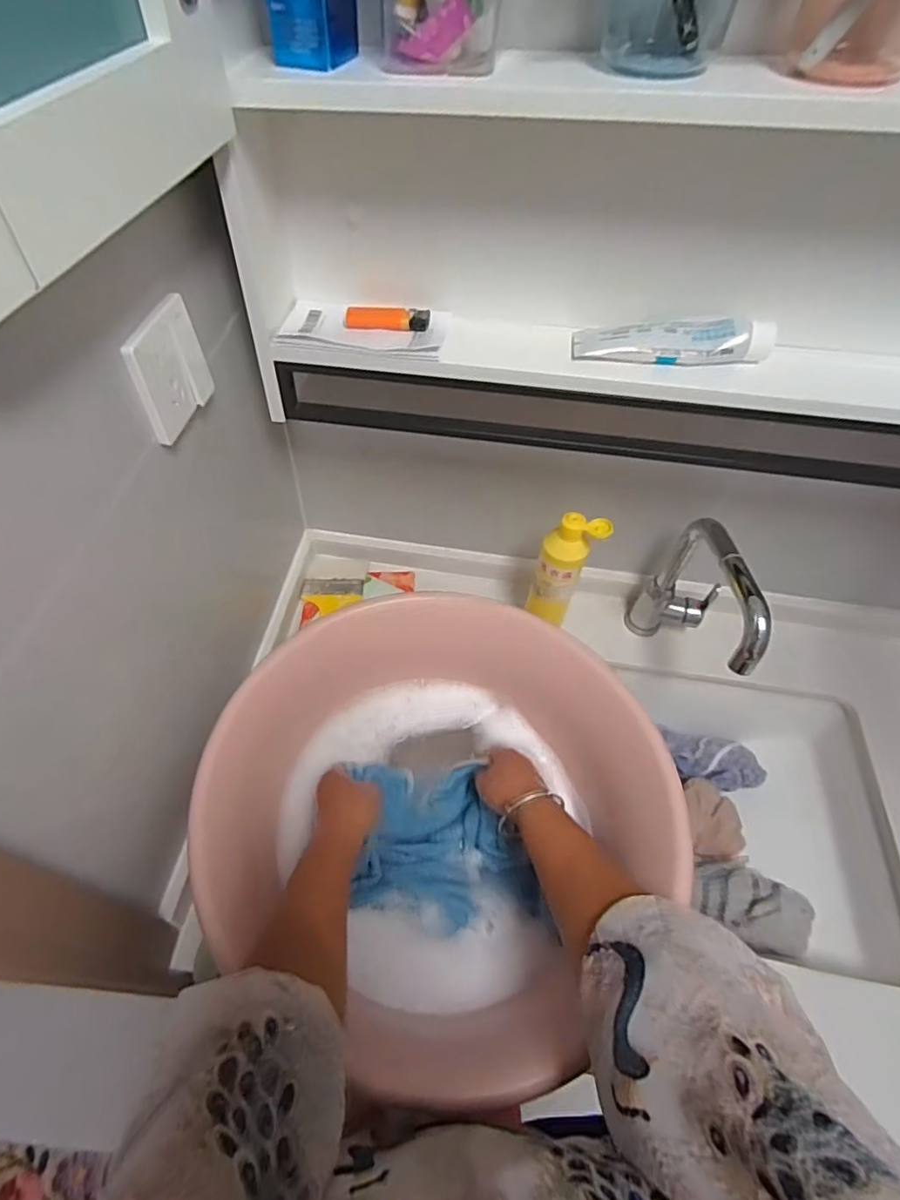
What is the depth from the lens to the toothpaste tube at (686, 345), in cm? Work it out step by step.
Edges: (571, 349), (776, 336)
Physical size parallel to the image plane ~ 18.5 cm
Size in the image = sqrt((776 - 571)**2 + (349 - 336)**2) = 205 px
Focal length ~ 570 px
Distance = focal length * physical size / size in the image = 570 * 18.5 / 205 = 51.4 cm
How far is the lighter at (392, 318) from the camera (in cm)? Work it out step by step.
Edges: (344, 317), (430, 320)
Physical size parallel to the image plane ~ 8.3 cm
Size in the image = sqrt((430 - 344)**2 + (320 - 317)**2) = 86 px
Distance = focal length * physical size / size in the image = 570 * 8.3 / 86 = 55.0 cm
